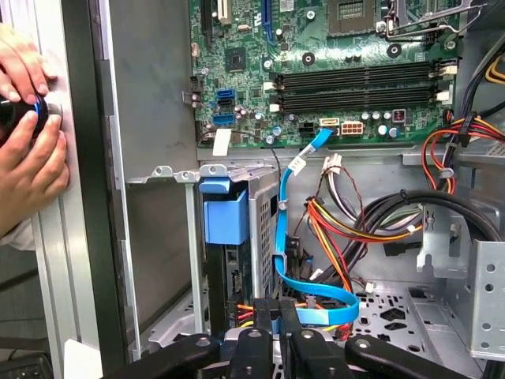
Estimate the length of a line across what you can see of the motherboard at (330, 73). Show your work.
True span ≈ 23.9 cm
Opposite edges: (193, 73), (456, 73)
Apparent span = 456 - 193 = 263 px
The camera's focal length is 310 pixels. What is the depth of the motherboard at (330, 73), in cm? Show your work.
Depth = focal length · true span / apparent span = 310 · 23.9 / 263 = 28.2 cm
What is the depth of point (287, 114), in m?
0.303
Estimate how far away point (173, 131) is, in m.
0.296
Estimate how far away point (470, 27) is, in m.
0.257
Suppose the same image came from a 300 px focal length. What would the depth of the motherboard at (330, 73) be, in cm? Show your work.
Depth = focal length · true span / apparent span = 300 · 23.9 / 263 = 27.3 cm
